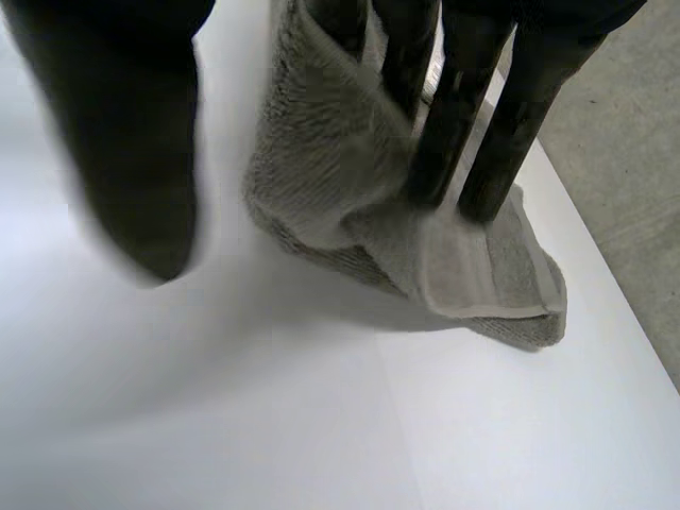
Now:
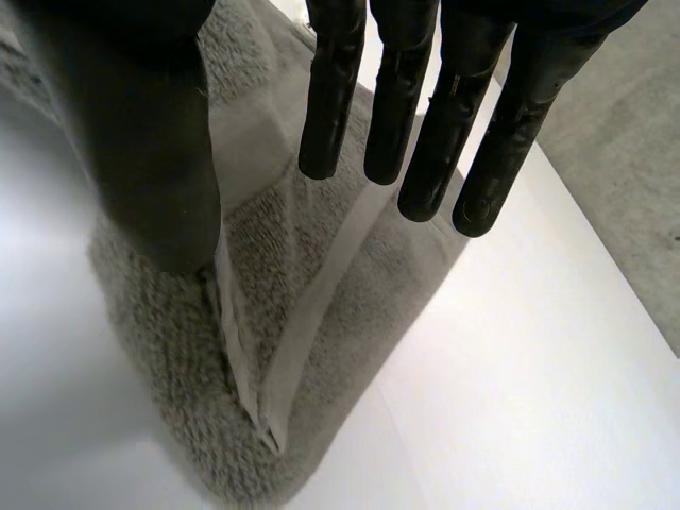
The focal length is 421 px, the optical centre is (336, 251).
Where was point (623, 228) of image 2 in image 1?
[678, 339]
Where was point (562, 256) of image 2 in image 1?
[613, 373]
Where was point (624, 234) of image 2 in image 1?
[679, 345]
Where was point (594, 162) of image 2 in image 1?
[651, 266]
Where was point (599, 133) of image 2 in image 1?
[658, 238]
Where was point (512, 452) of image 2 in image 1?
out of view
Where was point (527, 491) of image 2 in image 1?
out of view
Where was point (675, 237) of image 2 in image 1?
out of view
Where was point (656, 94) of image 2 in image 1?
out of view
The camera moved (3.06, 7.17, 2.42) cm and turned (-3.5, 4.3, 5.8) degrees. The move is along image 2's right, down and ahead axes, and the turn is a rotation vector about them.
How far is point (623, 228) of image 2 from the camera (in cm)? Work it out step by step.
Match in image 1: (678, 339)
Lens distortion: small
With the camera's turn undone = (678, 339) rotated by (3.5, -4.3, -5.8) degrees = (631, 277)
Shift in y = 277 − 228 = 49 px
Pixels from centre = 277 − 251 = 26 px
Depth = (focal length × move down − pixels from centre × move ahead) / shift = (421 × 7.17 − 26 × 2.42) / 49 = (3018.57 − 62.92) / 49 = 2955.65 / 49 = 60.3 cm
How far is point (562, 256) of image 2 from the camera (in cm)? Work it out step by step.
Match in image 1: (613, 373)
Lens distortion: small
With the camera's turn undone = (613, 373) rotated by (3.5, -4.3, -5.8) degrees = (575, 316)
Shift in y = 316 − 256 = 60 px
Pixels from centre = 316 − 251 = 65 px
Depth = (focal length × move down − pixels from centre × move ahead) / shift = (421 × 7.17 − 65 × 2.42) / 60 = (3018.57 − 157.3) / 60 = 2861.27 / 60 = 47.7 cm
